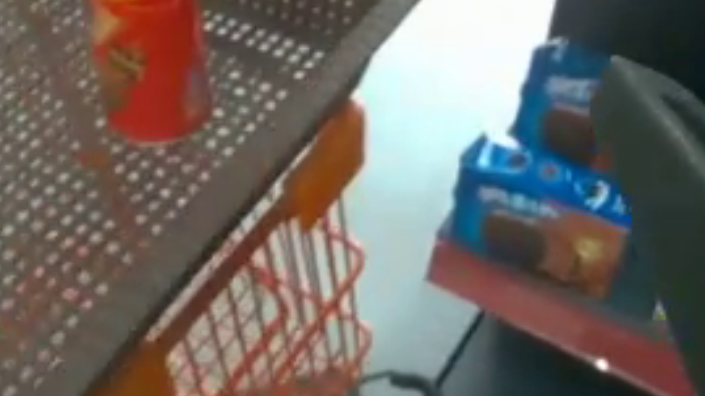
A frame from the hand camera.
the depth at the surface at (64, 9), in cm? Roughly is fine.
Around 54 cm
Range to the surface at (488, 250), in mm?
Around 779 mm
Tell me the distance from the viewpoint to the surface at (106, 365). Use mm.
Around 335 mm
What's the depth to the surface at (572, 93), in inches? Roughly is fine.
Around 32 in
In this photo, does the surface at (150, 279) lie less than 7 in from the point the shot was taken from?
No
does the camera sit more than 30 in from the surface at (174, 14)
No
